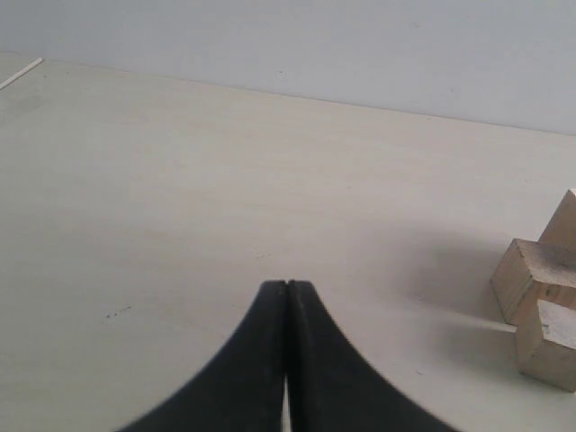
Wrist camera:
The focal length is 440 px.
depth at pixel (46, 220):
391mm
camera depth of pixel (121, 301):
330mm
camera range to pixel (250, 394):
67mm
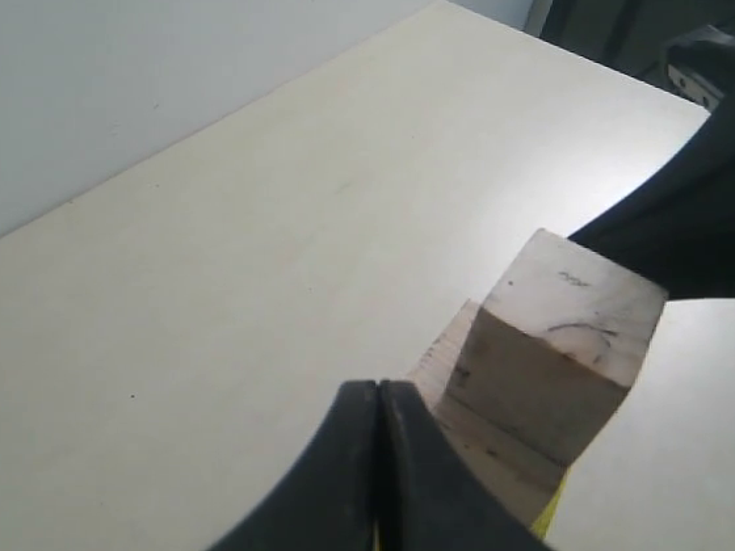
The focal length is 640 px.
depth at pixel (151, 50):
490mm
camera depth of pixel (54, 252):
458mm
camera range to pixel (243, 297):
456mm
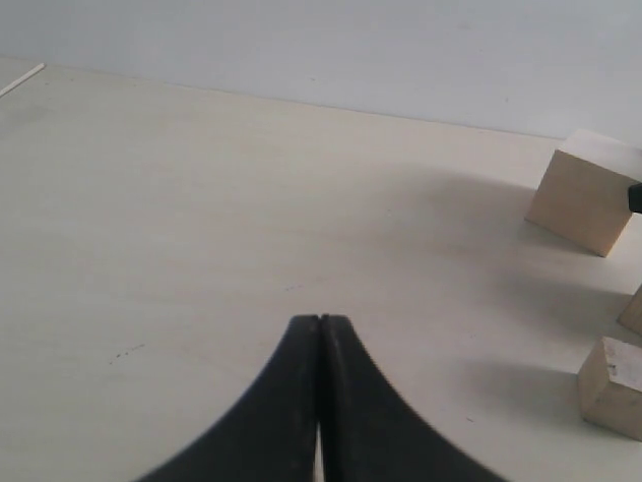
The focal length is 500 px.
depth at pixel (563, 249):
472mm
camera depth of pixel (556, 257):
460mm
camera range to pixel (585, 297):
420mm
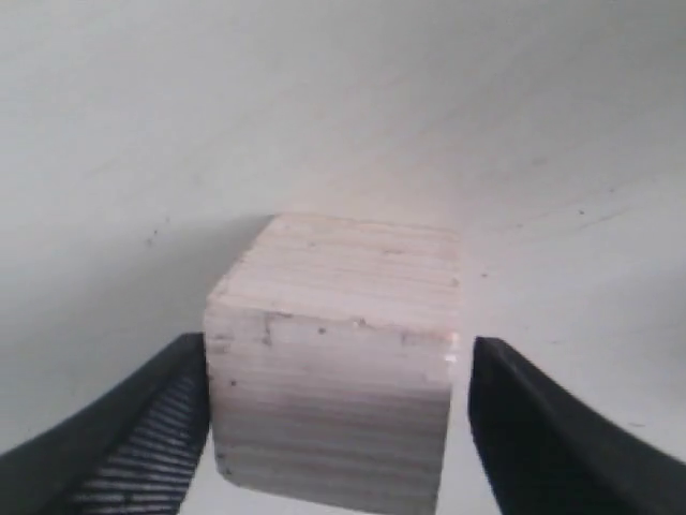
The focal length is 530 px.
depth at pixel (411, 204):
140mm
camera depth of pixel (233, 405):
108mm
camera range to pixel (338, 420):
105mm
